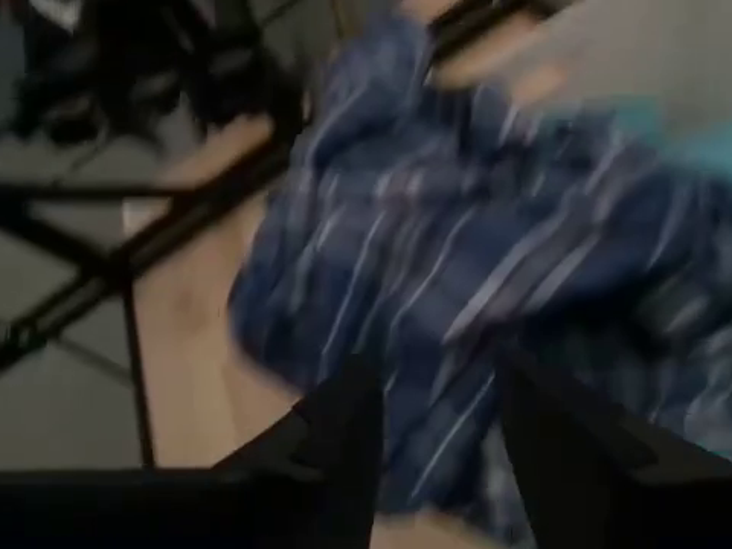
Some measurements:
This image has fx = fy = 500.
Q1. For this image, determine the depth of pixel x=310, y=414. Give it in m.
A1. It's about 0.072m away.

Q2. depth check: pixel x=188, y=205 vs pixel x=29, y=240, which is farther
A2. It would be pixel x=188, y=205.

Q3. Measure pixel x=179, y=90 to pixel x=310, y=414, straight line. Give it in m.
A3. About 0.407m, straight-line.

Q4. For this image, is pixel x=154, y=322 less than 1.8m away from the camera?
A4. yes

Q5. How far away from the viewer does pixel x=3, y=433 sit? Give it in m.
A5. Looks like 1.980m.

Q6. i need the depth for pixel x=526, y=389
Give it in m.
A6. Roughly 0.084m.

